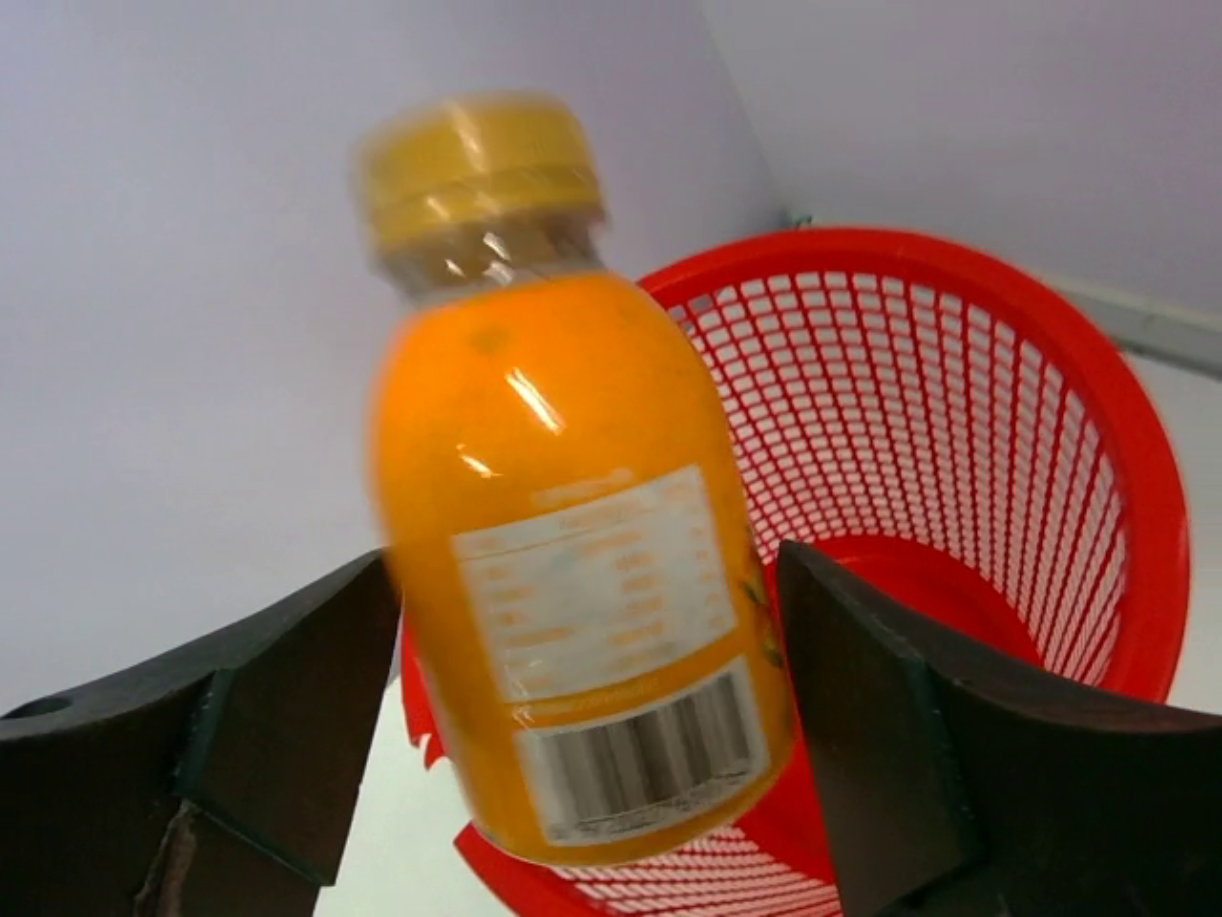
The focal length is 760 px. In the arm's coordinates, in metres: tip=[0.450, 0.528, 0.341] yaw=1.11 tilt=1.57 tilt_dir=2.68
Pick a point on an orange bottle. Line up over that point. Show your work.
Orange bottle: pixel (573, 554)
Spot straight below the gripper: (588, 561)
Offset right in the picture ≈ 0.015 m
Offset up in the picture ≈ -0.021 m
Picture right, in the arm's axes = (cos(yaw), sin(yaw)) = (cos(1.11), sin(1.11)) = (0.445, 0.896)
Picture up, in the arm's axes = (-sin(yaw), cos(yaw)) = (-0.896, 0.445)
Move = offset right × picture right + offset up × picture up = 0.015 × (0.445, 0.896) + (-0.021) × (-0.896, 0.445) = (0.025, 0.004) m
Target = tip + move = (0.450, 0.528) + (0.025, 0.004) = (0.475, 0.532) m
Length of the move = √(0.025² + 0.004²) = 0.025 m
Lined up to begin with (within 0.02 m)? 0.025 ≥ 0.02, so no
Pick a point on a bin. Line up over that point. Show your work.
Bin: pixel (1070, 440)
Spot straight below the gripper: (588, 561)
Offset right in the picture ≈ 0.106 m
Offset up in the picture ≈ 0.068 m
Picture right, in the arm's axes = (cos(yaw), sin(yaw)) = (cos(1.11), sin(1.11)) = (0.445, 0.896)
Picture up, in the arm's axes = (-sin(yaw), cos(yaw)) = (-0.896, 0.445)
Move = offset right × picture right + offset up × picture up = 0.106 × (0.445, 0.896) + 0.068 × (-0.896, 0.445) = (-0.014, 0.125) m
Target = tip + move = (0.450, 0.528) + (-0.014, 0.125) = (0.436, 0.653) m
Length of the move = √((-0.014)² + 0.125²) = 0.126 m
Lined up to begin with (within 0.02 m)? 0.126 ≥ 0.02, so no
